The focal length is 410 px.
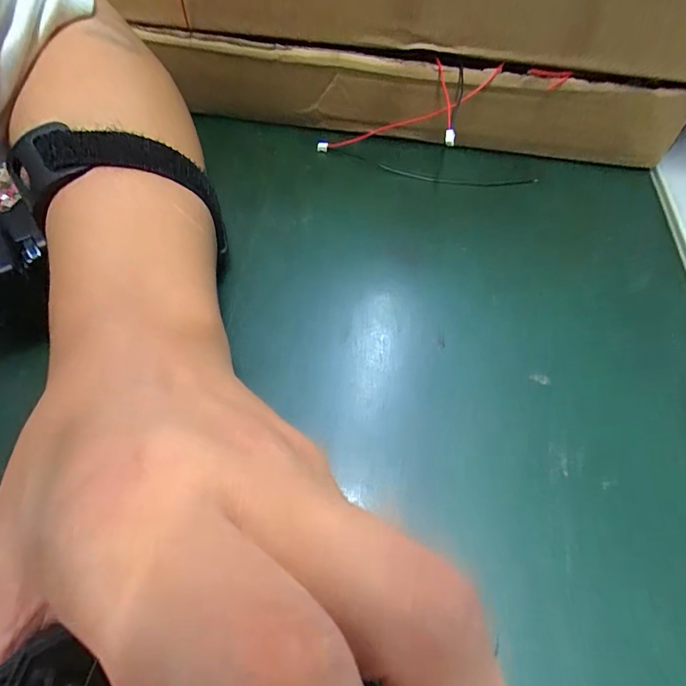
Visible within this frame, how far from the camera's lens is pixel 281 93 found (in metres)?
0.280

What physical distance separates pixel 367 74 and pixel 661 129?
0.193 meters

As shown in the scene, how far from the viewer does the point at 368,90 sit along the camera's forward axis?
0.873ft

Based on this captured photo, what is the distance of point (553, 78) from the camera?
0.243 metres

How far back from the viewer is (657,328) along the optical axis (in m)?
0.228

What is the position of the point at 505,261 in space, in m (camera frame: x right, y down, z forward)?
(0.117, -0.058, 0.295)

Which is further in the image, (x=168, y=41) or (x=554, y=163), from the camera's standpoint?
(x=554, y=163)

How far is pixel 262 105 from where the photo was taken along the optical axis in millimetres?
291

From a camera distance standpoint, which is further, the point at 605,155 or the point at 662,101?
the point at 605,155

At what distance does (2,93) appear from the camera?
184mm

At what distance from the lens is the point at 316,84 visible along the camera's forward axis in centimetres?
27.2

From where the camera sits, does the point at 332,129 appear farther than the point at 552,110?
Yes

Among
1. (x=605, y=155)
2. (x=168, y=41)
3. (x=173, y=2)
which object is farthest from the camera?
(x=605, y=155)

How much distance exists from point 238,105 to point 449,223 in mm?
172

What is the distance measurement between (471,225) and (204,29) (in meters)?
0.210

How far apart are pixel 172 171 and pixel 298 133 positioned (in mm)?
150

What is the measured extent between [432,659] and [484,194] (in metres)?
0.279

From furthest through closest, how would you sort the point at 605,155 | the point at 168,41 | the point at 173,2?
the point at 605,155, the point at 168,41, the point at 173,2

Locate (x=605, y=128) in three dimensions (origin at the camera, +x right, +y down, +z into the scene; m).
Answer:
(0.170, -0.139, 0.267)

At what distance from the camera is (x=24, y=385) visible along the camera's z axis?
17.6 cm

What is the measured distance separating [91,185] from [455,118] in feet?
0.704

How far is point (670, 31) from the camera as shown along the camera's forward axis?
0.221m

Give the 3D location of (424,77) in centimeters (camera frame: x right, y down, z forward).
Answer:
(5.1, -16.7, 25.8)
